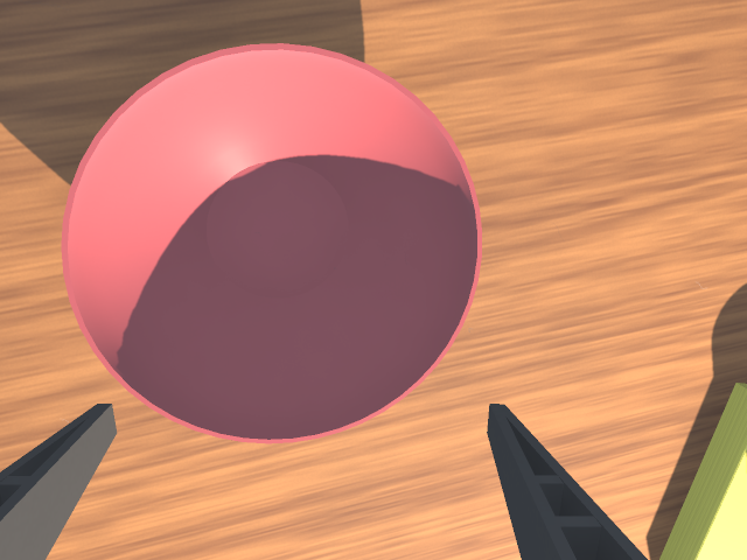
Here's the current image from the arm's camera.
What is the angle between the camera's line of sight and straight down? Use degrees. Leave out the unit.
23

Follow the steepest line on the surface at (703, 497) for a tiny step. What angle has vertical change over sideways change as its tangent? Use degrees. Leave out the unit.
90

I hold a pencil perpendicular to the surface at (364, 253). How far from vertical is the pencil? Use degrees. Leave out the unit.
37

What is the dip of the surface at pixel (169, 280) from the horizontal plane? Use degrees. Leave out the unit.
42

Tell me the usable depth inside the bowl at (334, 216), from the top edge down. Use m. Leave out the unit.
0.039

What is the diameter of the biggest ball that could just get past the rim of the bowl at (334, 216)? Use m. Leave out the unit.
0.112

